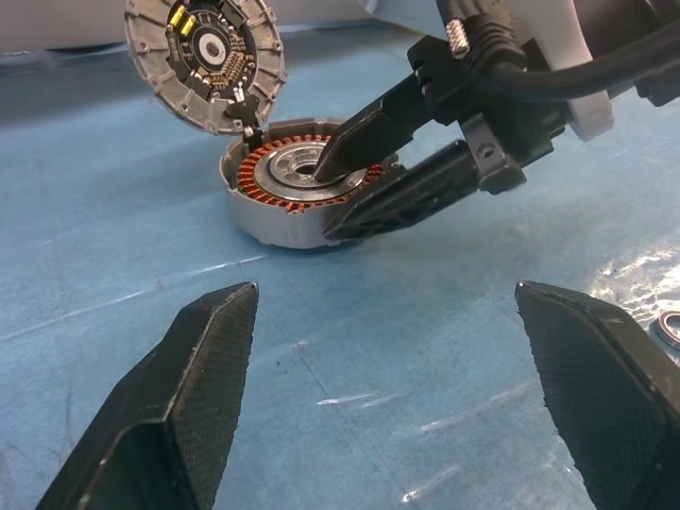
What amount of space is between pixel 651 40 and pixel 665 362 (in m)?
0.07

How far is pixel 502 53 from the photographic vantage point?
10.6cm

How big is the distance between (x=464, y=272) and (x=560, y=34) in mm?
117

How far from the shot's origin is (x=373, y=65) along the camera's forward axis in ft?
1.55

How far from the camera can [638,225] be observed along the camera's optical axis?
0.787ft

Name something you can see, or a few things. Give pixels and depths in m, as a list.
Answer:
- housing (278, 217): 0.205 m
- lid (204, 55): 0.233 m

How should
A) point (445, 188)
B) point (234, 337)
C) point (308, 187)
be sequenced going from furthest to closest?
1. point (308, 187)
2. point (445, 188)
3. point (234, 337)

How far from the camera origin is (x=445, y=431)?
0.15 metres

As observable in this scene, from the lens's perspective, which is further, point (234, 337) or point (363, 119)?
point (363, 119)

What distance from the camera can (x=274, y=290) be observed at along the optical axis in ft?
0.65

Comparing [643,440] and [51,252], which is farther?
[51,252]

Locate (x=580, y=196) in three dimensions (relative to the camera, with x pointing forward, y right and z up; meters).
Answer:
(0.264, 0.154, 0.041)

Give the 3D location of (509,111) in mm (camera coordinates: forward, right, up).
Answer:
(145, 59, 52)

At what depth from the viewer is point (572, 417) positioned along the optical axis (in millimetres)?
79

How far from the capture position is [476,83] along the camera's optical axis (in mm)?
115

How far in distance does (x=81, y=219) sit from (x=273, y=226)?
12.4 centimetres

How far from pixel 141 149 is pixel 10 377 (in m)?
0.20

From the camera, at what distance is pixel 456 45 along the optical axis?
0.359ft
